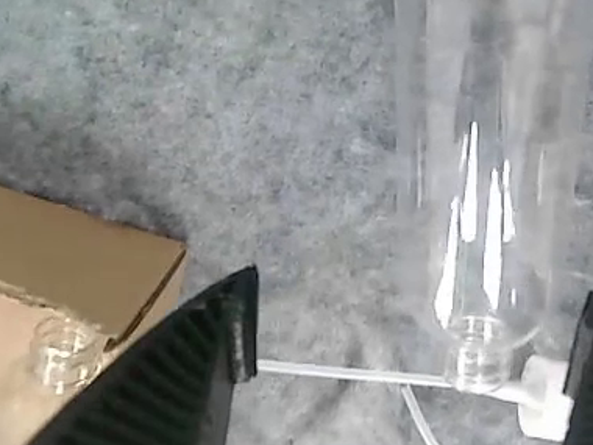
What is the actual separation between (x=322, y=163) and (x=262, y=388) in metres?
0.08

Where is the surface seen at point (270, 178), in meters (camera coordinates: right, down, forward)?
(-0.007, -0.013, 0.203)

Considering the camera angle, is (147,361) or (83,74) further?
(83,74)

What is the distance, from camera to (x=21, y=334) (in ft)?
0.80

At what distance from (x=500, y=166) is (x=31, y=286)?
12.6 centimetres

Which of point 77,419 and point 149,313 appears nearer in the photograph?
point 77,419

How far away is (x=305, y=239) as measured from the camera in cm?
21.0

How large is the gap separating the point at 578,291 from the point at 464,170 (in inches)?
1.94

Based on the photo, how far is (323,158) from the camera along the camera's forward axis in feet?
0.65

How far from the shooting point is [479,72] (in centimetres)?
17.8

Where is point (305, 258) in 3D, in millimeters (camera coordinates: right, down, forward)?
(3, 11, 212)

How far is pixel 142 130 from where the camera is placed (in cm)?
20.3

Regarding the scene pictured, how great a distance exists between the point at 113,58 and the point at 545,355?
152 mm

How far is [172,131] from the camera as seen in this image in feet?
0.66

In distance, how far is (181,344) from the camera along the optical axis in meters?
0.12

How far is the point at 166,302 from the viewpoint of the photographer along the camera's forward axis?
8.25 inches

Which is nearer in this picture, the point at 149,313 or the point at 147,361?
the point at 147,361

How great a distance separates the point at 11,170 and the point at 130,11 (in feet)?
0.21

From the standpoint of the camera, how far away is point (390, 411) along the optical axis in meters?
0.23

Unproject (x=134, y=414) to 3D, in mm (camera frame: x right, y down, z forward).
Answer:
(-22, 26, 100)

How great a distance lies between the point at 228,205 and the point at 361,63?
2.30 inches
